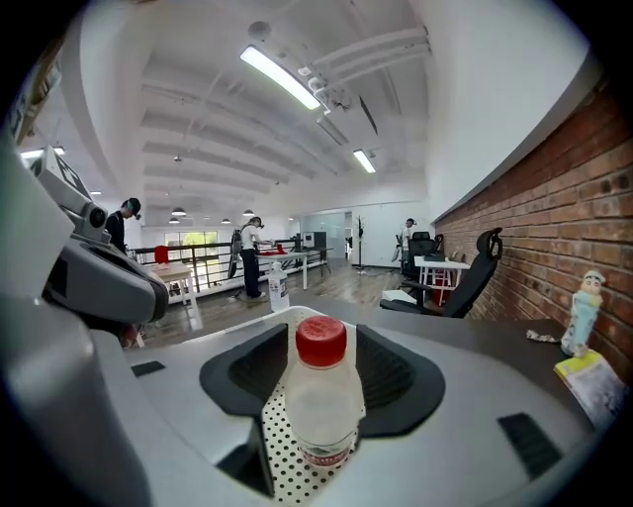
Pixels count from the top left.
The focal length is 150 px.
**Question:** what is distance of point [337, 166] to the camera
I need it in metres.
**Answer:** 4.582 m.

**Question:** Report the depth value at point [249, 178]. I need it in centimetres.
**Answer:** 505.4 cm.

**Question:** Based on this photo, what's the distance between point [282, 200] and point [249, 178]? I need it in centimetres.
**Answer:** 161.6 cm.

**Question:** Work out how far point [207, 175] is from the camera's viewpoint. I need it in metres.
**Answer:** 4.103 m.

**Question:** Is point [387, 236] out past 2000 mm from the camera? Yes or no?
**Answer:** Yes.

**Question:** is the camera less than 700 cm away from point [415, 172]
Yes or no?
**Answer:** Yes.

